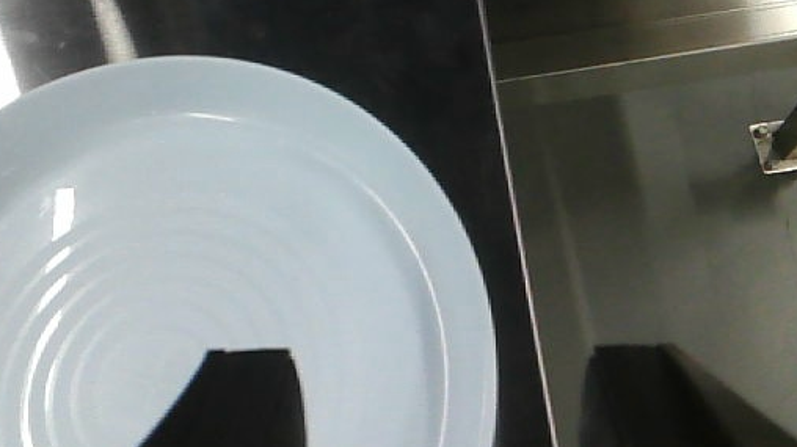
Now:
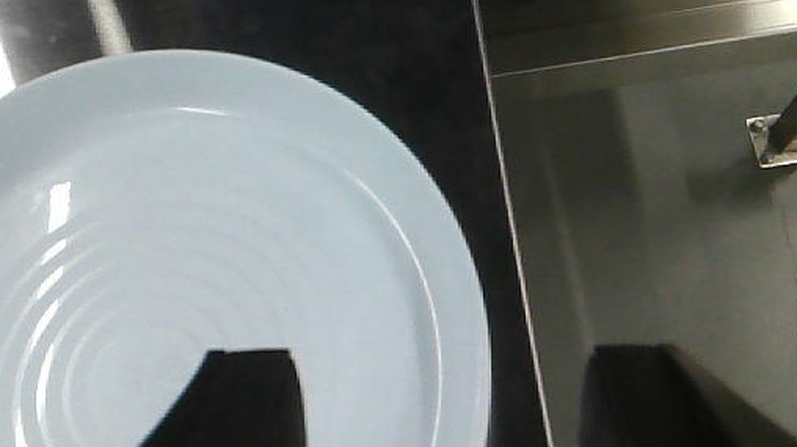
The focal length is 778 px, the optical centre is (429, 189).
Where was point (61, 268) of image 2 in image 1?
[69, 273]
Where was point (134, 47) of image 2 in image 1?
[139, 54]
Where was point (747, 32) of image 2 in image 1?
[751, 38]
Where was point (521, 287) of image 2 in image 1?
[526, 292]
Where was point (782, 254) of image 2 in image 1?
[785, 260]
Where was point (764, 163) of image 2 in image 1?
[768, 170]
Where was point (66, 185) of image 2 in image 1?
[70, 191]
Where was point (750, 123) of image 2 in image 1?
[754, 129]
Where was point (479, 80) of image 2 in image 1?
[484, 86]
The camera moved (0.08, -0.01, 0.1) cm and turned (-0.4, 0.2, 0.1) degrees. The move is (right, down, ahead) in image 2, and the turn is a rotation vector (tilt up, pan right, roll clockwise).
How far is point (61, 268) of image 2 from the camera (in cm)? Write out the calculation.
Same point in image 1: (69, 273)
Lens distortion: small
Without the rotation = (69, 273) rotated by (0.4, -0.2, -0.1) degrees = (66, 268)
Parallax in x = 66 - 61 = 5 px, too small to triangulate
Estimated depth: about 22.6 cm
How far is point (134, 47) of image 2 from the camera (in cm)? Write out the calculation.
Same point in image 1: (139, 54)
Lens distortion: small
Without the rotation = (139, 54) rotated by (0.4, -0.2, -0.1) degrees = (135, 49)
Parallax in y = 49 - 47 = 2 px, too small to triangulate
Estimated depth: about 26.0 cm
